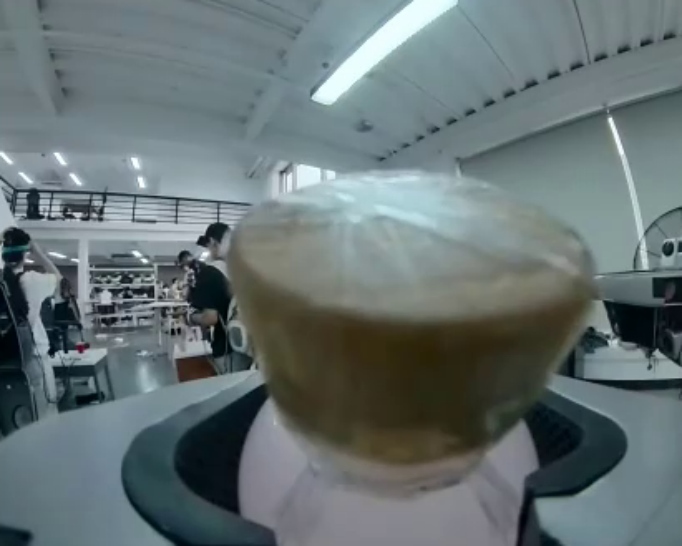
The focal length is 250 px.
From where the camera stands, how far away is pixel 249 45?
1.38 m

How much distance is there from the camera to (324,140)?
2884mm

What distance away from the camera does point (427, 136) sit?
106.93 inches

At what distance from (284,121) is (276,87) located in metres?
0.81

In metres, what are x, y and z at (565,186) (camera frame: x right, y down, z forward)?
(2.132, -0.790, 1.719)

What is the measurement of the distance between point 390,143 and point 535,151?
1.80 meters

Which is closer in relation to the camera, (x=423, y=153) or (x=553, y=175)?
(x=553, y=175)

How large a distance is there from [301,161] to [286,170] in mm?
3252

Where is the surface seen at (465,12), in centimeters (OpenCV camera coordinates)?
(74.9, -171.8, 98.7)

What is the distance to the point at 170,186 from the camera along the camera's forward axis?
504.7 cm

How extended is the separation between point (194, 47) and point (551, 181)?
10.961 ft

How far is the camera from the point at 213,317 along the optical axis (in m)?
1.49

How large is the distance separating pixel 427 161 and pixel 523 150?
1.19m

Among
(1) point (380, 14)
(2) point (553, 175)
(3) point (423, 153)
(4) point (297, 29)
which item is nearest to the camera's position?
(1) point (380, 14)

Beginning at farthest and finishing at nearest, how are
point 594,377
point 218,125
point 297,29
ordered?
point 218,125 > point 594,377 > point 297,29

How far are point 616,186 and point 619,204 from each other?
17.3 cm

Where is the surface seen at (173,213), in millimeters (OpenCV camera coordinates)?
(-3842, -1239, 5218)

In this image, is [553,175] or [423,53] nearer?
[423,53]

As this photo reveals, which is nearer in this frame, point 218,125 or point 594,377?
point 594,377

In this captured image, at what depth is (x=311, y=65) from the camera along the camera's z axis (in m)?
1.58

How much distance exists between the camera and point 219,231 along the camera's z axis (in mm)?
1679

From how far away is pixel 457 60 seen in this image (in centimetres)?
145.1

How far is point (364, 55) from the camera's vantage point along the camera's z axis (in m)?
1.18
